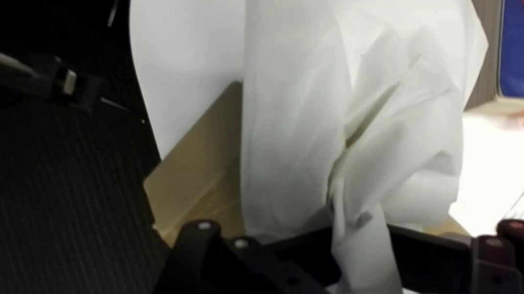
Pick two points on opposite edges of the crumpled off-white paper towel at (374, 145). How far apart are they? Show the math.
True size ≈ 8.2 cm
Opposite edges: (241, 142), (462, 148)
Apparent size = √((462 - 241)² + (148 - 142)²) = 221 px
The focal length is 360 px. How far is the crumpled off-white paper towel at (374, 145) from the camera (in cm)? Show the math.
Distance from the camera = focal length × true size / apparent size = 360 × 8.2 / 221 = 13.4 cm
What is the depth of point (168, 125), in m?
0.287
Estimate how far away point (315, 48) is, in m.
0.121
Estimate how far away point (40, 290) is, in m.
1.127
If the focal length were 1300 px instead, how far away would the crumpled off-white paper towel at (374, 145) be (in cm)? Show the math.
Distance from the camera = focal length × true size / apparent size = 1300 × 8.2 / 221 = 48.2 cm
